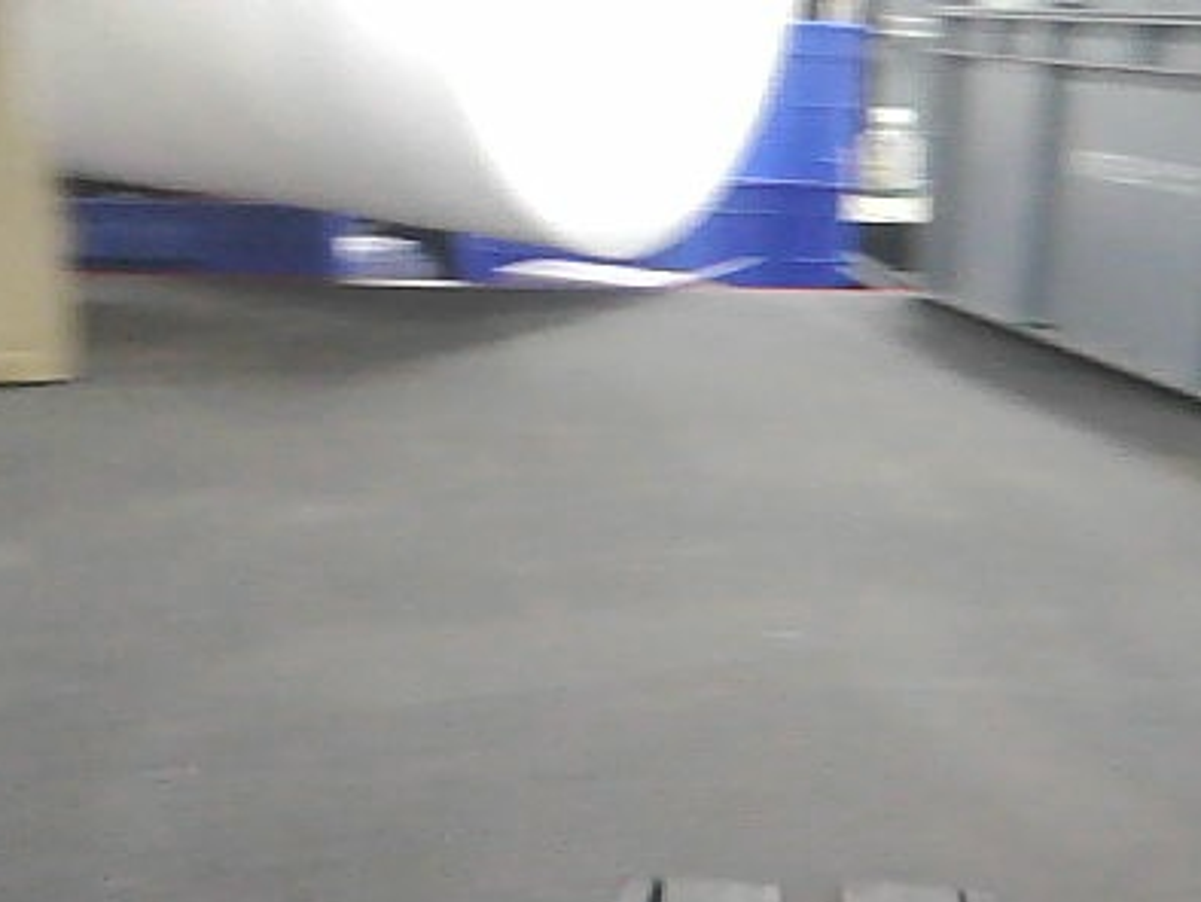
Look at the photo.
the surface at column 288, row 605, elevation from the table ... 0.0cm
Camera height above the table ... 20.6cm
